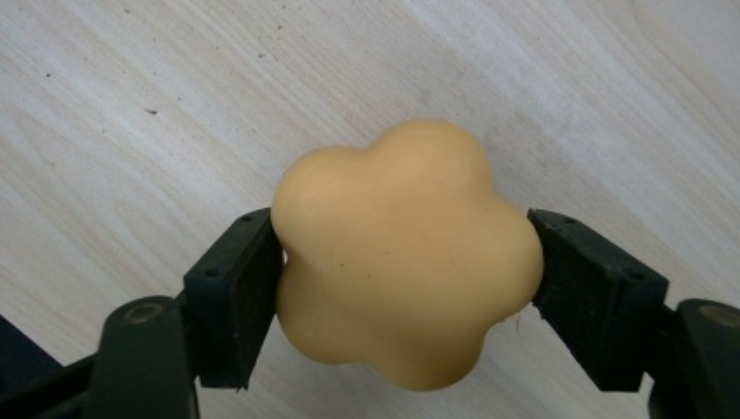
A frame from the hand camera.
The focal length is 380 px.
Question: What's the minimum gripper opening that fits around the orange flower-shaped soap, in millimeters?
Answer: 59

